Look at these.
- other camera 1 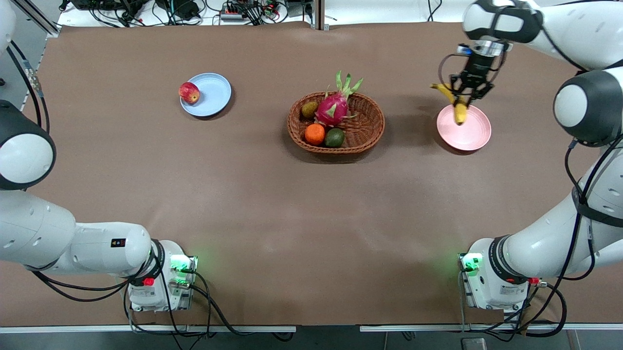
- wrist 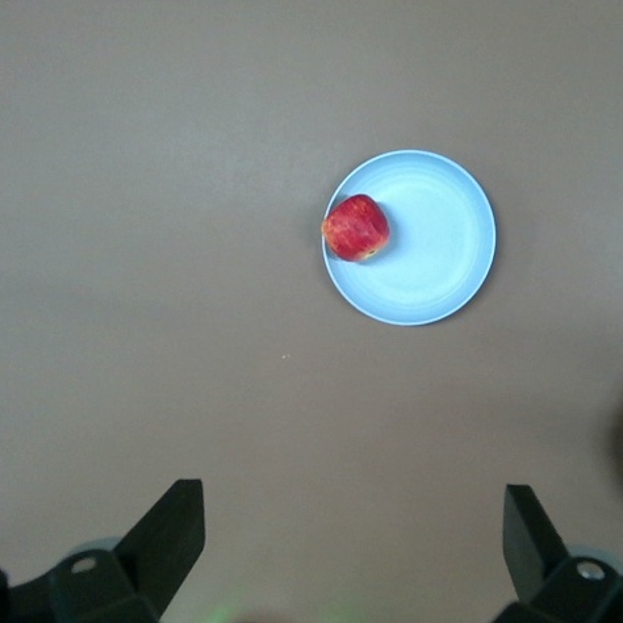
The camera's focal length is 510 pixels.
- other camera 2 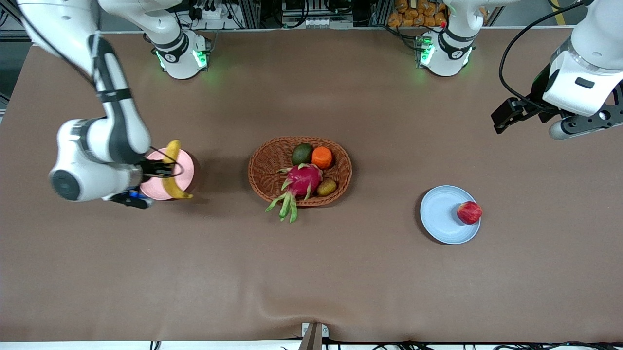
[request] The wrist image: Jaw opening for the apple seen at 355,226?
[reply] Roughly 0.070 metres
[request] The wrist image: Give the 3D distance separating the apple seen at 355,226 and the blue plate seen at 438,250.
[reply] Roughly 0.112 metres
